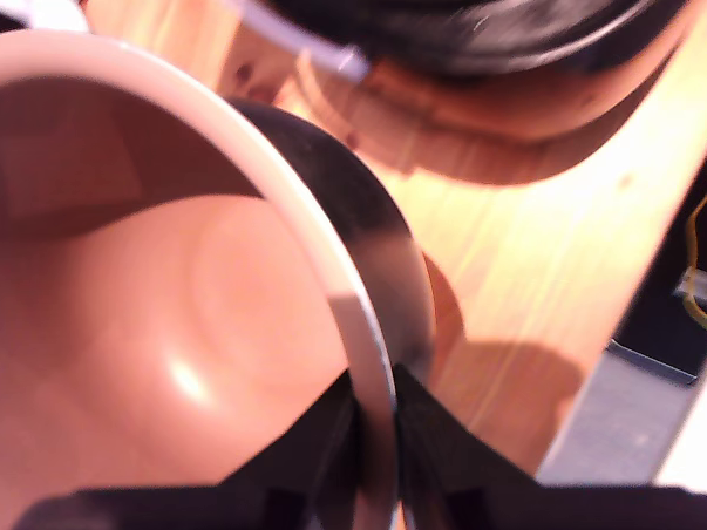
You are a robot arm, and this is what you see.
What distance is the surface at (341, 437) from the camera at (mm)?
approx. 97 millimetres
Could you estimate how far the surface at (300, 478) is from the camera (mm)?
approx. 81 millimetres
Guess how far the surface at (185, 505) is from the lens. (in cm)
approx. 5.7 centimetres
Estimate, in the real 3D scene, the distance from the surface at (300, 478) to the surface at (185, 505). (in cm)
approx. 2.7 centimetres
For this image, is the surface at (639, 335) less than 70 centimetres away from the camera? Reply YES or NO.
NO
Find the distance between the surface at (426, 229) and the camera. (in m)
approx. 0.344 metres
